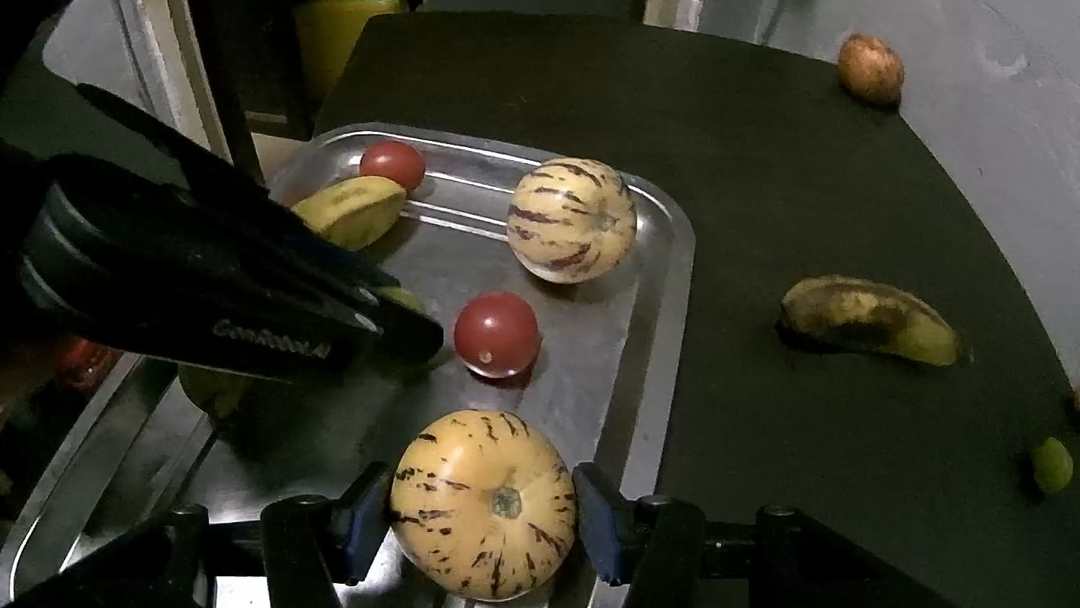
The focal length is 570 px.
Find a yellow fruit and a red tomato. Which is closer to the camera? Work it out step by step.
Yellow fruit: at (348, 213), depth ~ 22.2 cm
Red tomato: at (495, 336), depth ~ 19.4 cm
Compare the depths: 19.4 < 22.2
Answer: red tomato
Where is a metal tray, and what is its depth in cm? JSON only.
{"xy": [143, 448], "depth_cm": 18.8}
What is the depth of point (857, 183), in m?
0.303
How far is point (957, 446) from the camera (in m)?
0.191
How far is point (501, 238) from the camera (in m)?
0.256
